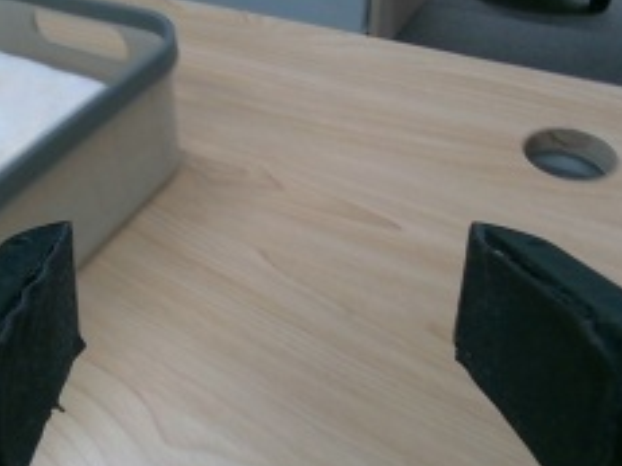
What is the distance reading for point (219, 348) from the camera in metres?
0.265

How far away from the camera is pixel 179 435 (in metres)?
0.236

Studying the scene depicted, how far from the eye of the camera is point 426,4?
1.769 m

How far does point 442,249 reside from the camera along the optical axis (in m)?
0.310

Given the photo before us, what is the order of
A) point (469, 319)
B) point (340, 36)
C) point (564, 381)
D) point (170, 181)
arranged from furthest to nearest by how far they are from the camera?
point (340, 36) → point (170, 181) → point (469, 319) → point (564, 381)

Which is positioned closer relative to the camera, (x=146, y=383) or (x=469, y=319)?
(x=469, y=319)

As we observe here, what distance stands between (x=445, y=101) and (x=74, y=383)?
29.2cm

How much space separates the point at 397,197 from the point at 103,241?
0.163 meters

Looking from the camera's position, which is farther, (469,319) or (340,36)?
(340,36)

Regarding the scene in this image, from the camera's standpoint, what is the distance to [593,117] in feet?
1.281

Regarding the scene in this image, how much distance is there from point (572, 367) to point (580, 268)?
0.051ft

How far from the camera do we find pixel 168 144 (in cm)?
32.4

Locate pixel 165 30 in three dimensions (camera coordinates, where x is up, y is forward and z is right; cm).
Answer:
(10.8, 30.1, -7.7)

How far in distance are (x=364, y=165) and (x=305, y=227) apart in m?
0.062

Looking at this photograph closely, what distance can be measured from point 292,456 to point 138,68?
0.187 meters

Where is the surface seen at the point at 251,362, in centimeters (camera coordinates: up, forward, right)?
(-5.7, 26.1, -2.7)

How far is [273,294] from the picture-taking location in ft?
0.943

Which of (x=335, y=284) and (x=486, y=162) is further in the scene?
(x=486, y=162)

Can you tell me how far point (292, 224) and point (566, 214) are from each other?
0.142m

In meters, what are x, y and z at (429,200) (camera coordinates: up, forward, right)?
(0.018, 0.336, 0.063)

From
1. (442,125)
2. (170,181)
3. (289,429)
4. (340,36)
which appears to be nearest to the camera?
(289,429)

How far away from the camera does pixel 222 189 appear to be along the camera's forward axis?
1.118 feet

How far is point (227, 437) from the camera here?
236 mm
